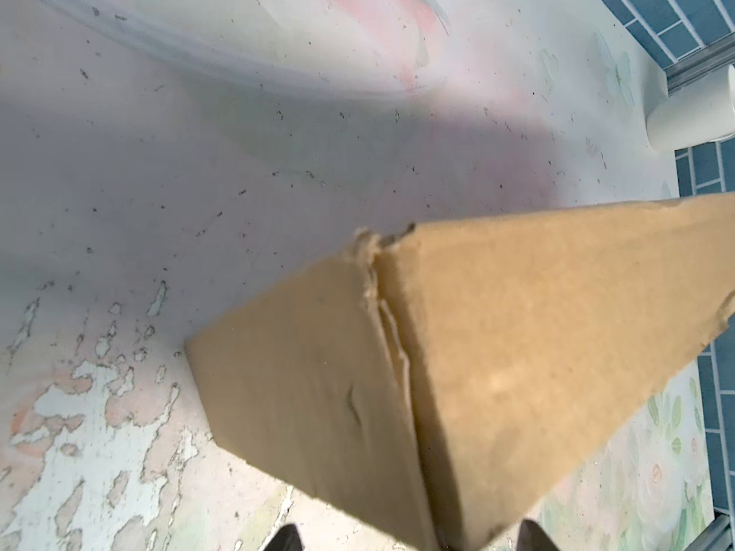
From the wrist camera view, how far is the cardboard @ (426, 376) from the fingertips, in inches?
2.0 inches
